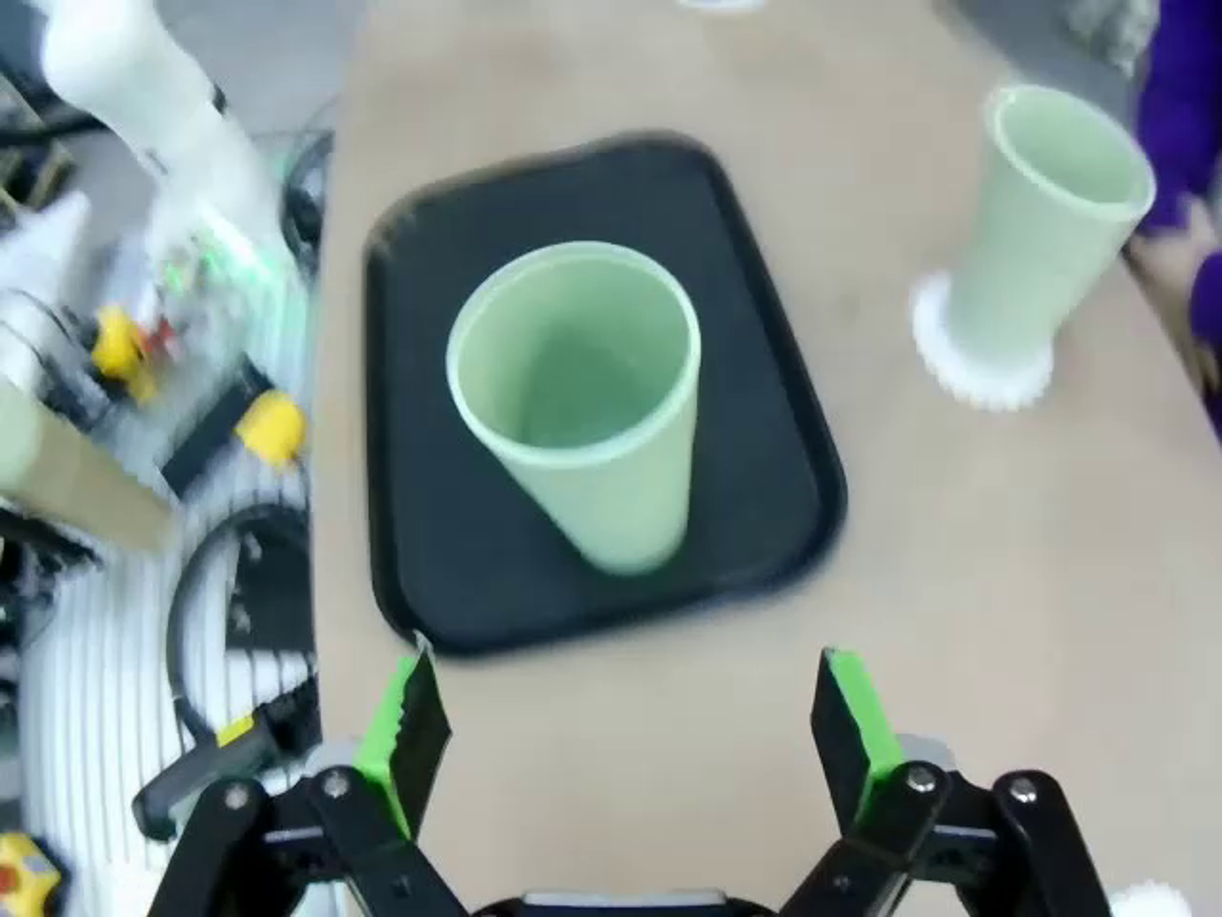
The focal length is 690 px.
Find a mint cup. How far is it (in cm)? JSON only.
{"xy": [575, 344], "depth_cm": 28.7}
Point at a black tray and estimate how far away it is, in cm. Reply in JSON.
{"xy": [478, 574], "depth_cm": 37.1}
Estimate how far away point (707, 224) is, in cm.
44.5
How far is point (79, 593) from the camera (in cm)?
57.0
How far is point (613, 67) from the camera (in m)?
0.530
